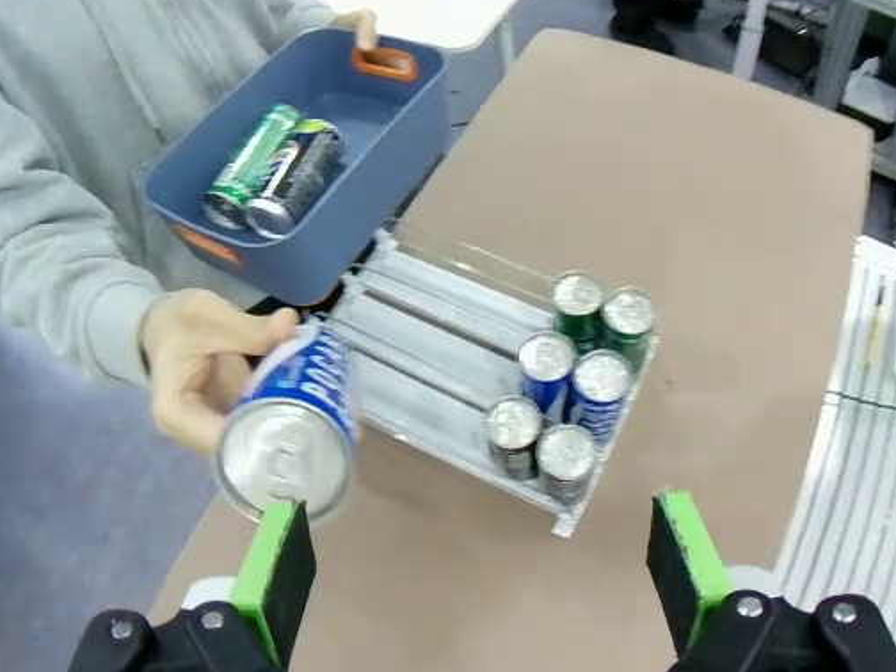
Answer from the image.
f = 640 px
Query: Taking the green can @ (576, 294) as the fixed target, in which direction, right or left, must the blue bin @ (315, 82) travel within the frame?
Result: right
Query: Relative to the blue bin @ (315, 82), is the blue-and-white can @ (605, 376) on the left or the right in the image?
Result: right
Query: Does the green can @ (576, 294) have a width larger than 6 cm? Reply YES or NO.
Result: NO
Query: In this photo, which way must the blue bin @ (315, 82) travel vertically to reach the blue-and-white can @ (605, 376): up or down?
Result: down
Query: The blue bin @ (315, 82) doesn't move. Which direction in the frame, up or down, does the green can @ (576, 294) have to travel to reach it?
Result: up
